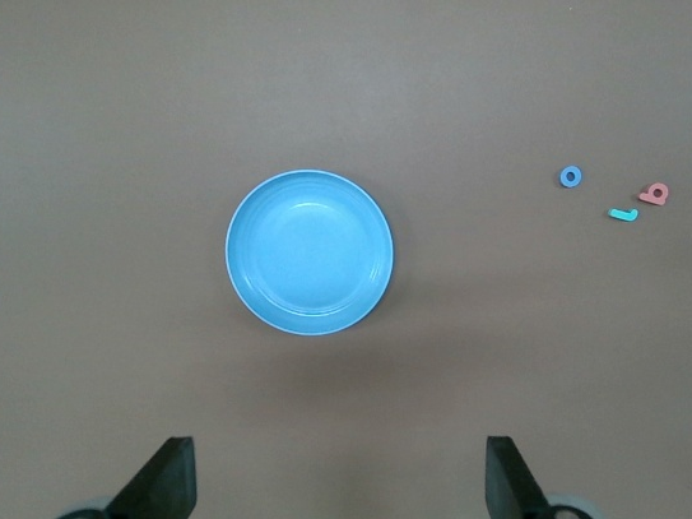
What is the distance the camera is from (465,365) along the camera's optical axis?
623 mm

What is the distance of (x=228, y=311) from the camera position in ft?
2.056

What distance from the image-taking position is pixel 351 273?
0.601 m

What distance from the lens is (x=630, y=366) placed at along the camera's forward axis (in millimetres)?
613

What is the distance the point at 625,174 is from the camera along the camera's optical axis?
57.4 centimetres

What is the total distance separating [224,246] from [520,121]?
385 mm

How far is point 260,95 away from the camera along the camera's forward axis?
0.580m

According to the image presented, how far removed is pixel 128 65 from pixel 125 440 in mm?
471

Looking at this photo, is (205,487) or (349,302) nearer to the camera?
(349,302)

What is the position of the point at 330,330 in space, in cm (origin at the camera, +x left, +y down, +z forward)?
(1.8, 8.6, 59.8)

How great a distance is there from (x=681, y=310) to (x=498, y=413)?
26.5 cm

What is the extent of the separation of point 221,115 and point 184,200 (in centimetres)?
11.1

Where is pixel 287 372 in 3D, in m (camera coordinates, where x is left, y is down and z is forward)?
(0.074, 0.145, 0.636)

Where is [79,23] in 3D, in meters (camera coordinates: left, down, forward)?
(0.303, -0.269, 0.577)

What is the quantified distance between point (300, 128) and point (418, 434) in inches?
16.33

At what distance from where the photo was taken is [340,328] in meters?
0.596

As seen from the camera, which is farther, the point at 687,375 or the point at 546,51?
the point at 687,375

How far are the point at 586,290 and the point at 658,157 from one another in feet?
0.589

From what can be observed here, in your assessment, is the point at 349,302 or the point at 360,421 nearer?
the point at 349,302

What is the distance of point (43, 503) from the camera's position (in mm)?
684

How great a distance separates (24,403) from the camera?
661 mm
